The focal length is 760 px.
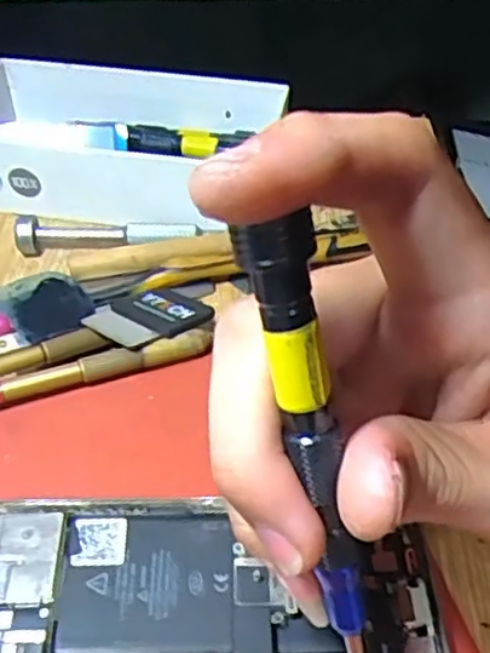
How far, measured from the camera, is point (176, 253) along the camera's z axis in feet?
1.082

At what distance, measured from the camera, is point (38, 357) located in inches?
11.26

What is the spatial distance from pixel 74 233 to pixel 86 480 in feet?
0.447

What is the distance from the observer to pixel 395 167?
138 mm

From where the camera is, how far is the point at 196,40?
0.572 m

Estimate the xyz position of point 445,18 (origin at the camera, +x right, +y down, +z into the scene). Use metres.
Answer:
(0.212, -0.324, 0.812)

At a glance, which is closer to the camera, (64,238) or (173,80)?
(64,238)

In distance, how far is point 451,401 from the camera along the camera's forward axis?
17.6 centimetres

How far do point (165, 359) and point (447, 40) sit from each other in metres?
0.719

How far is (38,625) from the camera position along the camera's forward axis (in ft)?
0.684

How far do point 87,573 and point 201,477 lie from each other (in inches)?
1.94

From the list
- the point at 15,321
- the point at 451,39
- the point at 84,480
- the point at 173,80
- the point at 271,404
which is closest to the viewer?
the point at 271,404

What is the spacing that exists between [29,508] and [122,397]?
0.185ft

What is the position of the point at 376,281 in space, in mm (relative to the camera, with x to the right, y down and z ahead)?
(30, -10, 172)

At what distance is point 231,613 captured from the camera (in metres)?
0.210

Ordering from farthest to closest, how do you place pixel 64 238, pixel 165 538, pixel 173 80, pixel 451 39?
pixel 451 39, pixel 173 80, pixel 64 238, pixel 165 538

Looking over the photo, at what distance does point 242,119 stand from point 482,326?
26.5cm

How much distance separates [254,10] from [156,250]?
0.932 feet

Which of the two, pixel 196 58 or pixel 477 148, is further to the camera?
pixel 477 148

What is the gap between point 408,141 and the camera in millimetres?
140

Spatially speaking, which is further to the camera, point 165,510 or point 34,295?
point 34,295

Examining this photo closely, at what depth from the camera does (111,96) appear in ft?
1.329

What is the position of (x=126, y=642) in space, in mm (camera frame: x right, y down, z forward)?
(-32, 86, 205)
